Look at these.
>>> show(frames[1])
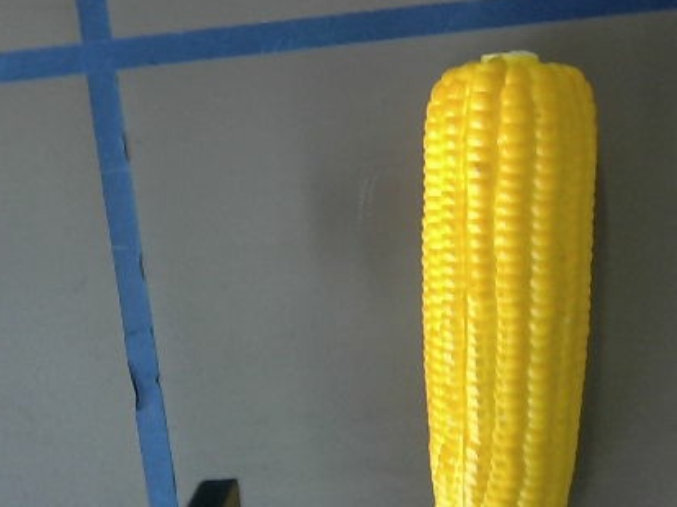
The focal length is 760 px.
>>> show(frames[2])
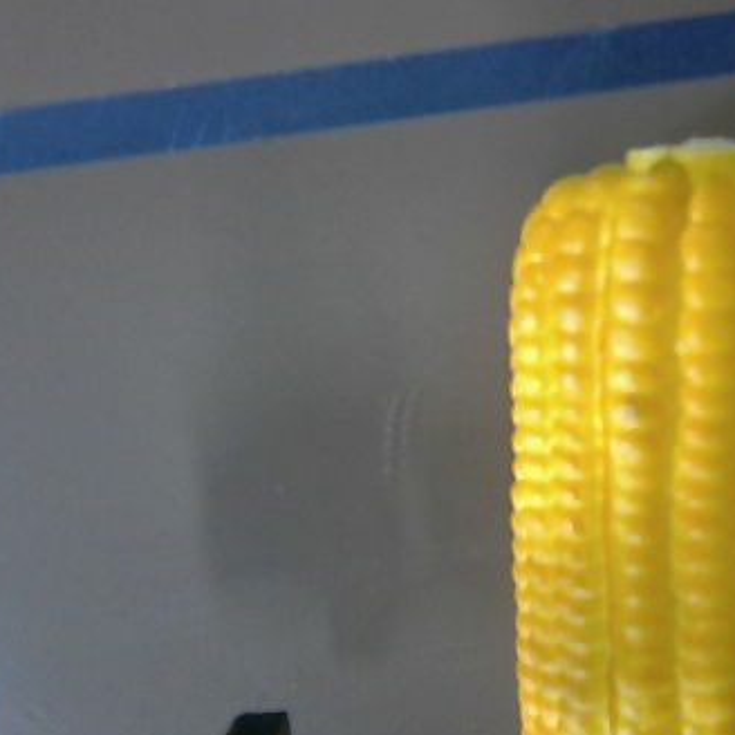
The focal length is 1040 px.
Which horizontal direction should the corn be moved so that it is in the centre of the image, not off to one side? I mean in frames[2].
left

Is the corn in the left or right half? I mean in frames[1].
right

